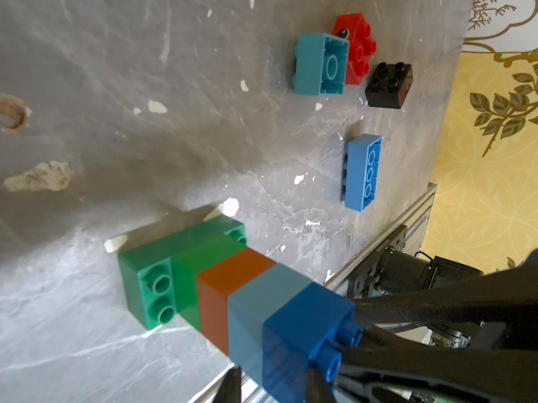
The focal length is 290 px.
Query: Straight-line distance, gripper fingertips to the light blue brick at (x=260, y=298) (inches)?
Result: 1.1 in
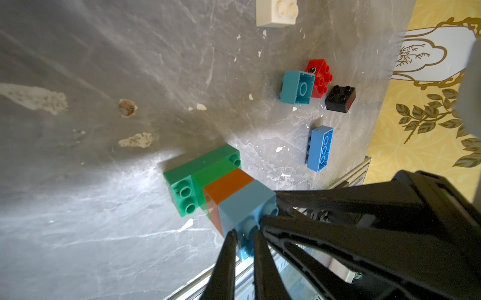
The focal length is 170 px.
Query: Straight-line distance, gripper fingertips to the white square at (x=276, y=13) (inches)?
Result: 6.2 in
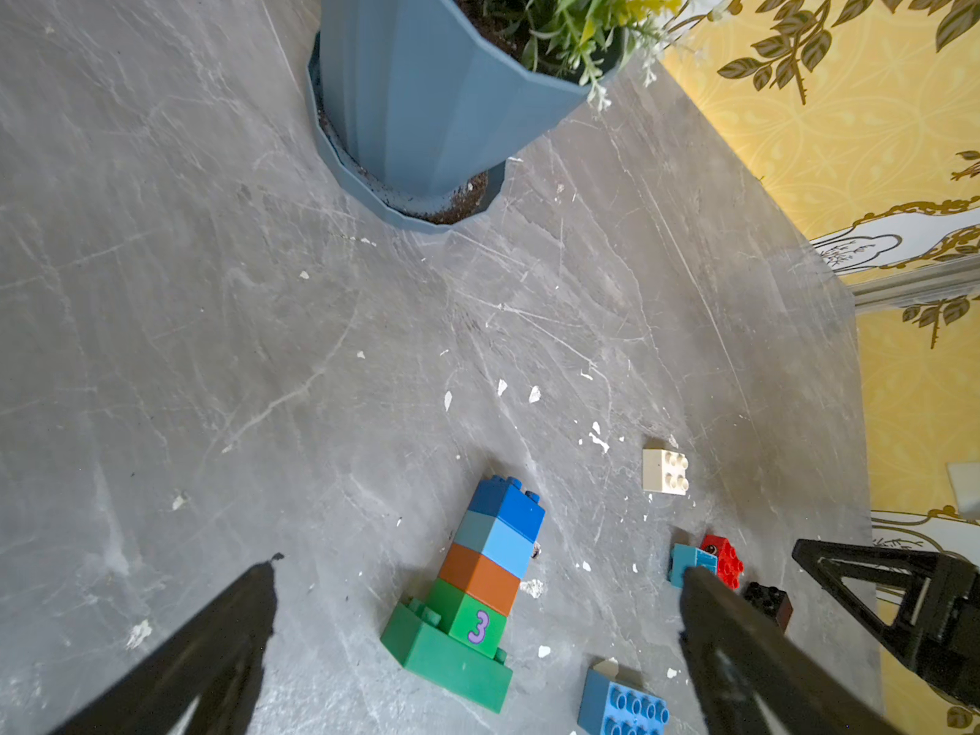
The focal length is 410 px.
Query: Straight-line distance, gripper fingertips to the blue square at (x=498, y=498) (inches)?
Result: 5.7 in
